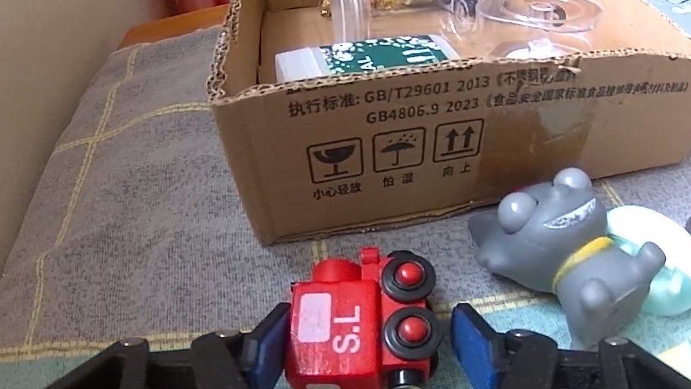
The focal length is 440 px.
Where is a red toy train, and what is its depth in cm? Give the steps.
Pixel: (365, 335)
Opposite edges: (290, 325), (441, 325)
Span in pixels = 441 - 290 = 151 px
Actual span ≈ 4.7 cm
Depth = focal length × actual span / span in pixels = 440 × 4.7 / 151 = 13.7 cm
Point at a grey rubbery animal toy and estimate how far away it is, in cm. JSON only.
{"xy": [544, 237], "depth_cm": 14.9}
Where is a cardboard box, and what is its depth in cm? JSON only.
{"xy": [326, 155], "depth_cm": 15.9}
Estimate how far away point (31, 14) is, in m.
0.232
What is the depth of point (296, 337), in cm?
13.0
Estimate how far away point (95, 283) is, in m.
0.175
